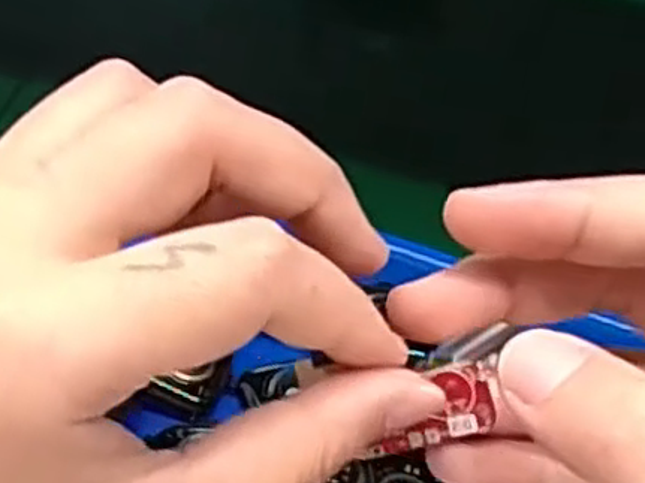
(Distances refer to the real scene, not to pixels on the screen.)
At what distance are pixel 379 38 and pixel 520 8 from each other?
16.9 centimetres

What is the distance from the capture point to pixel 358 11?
117.4 centimetres

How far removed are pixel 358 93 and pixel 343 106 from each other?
2.5cm

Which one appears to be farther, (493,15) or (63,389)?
(493,15)

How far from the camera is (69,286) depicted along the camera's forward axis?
0.130m

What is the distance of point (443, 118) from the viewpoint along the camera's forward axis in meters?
1.160

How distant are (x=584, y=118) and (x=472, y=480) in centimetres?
98.6

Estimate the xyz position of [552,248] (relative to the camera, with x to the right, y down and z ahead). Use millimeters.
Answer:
(40, 2, 174)

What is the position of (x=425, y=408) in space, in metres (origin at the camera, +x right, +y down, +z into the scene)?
(0.018, 0.030, 0.171)

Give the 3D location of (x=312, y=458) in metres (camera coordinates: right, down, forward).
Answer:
(-0.002, 0.037, 0.162)

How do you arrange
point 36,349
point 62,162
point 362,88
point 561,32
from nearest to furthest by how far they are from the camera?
point 36,349 < point 62,162 < point 561,32 < point 362,88

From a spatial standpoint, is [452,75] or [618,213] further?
[452,75]

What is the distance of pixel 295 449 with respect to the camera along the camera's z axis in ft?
0.533

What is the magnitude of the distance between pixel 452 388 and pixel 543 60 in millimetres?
967

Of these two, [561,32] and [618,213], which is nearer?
[618,213]

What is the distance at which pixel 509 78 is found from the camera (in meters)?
1.110

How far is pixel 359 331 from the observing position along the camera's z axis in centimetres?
16.2

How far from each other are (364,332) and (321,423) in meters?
0.017

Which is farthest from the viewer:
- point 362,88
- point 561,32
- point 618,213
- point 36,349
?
point 362,88

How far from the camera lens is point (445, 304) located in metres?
0.183

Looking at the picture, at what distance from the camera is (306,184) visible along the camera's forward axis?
6.56 inches

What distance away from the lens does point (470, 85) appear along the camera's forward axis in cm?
113.1

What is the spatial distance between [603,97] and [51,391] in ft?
3.458
